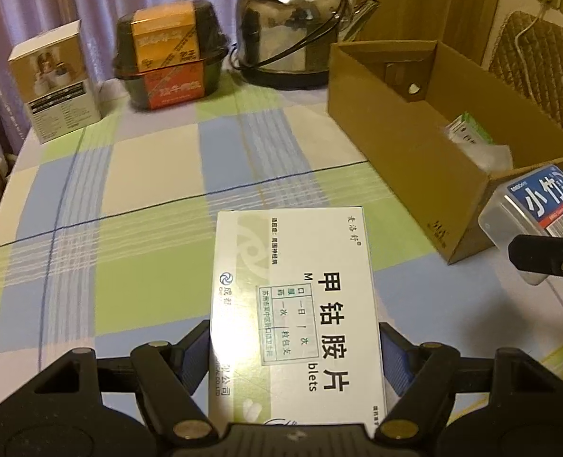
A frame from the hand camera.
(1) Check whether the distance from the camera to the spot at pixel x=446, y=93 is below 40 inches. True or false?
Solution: true
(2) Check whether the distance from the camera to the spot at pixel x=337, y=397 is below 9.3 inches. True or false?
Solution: true
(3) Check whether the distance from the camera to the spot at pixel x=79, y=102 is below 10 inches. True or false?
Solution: false
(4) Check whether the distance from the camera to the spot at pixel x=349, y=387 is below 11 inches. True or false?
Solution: true
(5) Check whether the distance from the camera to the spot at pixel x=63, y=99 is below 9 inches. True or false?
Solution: false
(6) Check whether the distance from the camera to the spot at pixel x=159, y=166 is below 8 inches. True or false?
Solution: false
